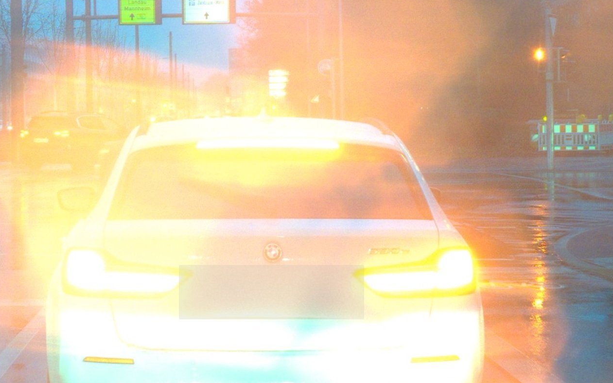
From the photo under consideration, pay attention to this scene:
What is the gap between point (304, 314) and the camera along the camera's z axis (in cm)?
625

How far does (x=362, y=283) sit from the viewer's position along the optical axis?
629 centimetres

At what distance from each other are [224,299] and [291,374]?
0.37 meters

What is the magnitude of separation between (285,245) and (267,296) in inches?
7.8

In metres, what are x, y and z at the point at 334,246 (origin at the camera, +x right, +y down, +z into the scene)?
(0.10, 0.20, 6.23)

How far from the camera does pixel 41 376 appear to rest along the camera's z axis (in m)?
6.17

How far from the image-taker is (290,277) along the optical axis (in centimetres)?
623

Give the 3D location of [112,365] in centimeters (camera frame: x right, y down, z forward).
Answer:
(-72, 64, 615)

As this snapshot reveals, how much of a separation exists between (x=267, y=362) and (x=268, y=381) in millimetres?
83

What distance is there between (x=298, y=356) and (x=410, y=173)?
2.61 ft

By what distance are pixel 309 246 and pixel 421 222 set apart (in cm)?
43

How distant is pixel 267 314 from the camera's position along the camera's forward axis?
6208 mm

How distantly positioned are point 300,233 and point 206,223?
0.36 metres

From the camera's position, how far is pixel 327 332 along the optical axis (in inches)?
246

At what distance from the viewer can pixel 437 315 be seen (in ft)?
20.6

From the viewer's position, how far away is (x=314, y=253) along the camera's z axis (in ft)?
20.4

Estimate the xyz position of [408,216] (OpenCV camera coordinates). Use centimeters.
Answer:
(37, 9, 618)

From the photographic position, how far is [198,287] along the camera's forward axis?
6218 mm
